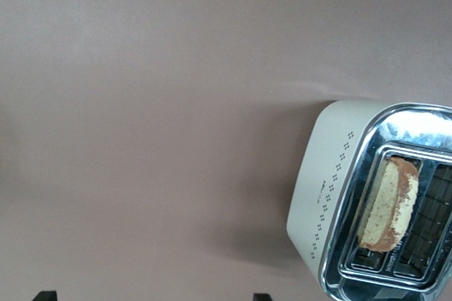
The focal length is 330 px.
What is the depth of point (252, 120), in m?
0.53
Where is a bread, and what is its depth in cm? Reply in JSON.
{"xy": [392, 199], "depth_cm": 34.0}
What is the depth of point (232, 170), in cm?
54.9
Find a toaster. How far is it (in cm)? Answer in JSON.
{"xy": [355, 135], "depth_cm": 37.5}
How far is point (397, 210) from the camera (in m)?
0.33
